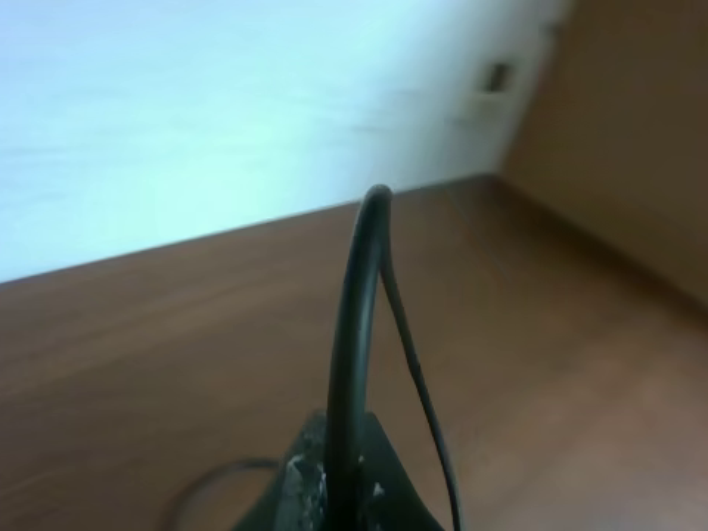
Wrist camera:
Comparing the spot at (500, 320) with the spot at (530, 148), the nearer to the camera is the spot at (500, 320).
As for the spot at (444, 488) and the spot at (611, 310), the farther away is the spot at (611, 310).
Relative to the camera, the spot at (279, 297) sits at a depth of 58.9 cm.
Between the spot at (344, 493) and the spot at (447, 337), the nearer to the camera turns out to be the spot at (344, 493).
A straight line from the spot at (344, 493) to the spot at (279, 297) would be 52.2 cm long.
The 3D distance between the spot at (500, 320) and the spot at (611, 310) comes to 22.5 cm.
As the crow flies, the spot at (447, 337) to the spot at (530, 148) is 62.7 cm.
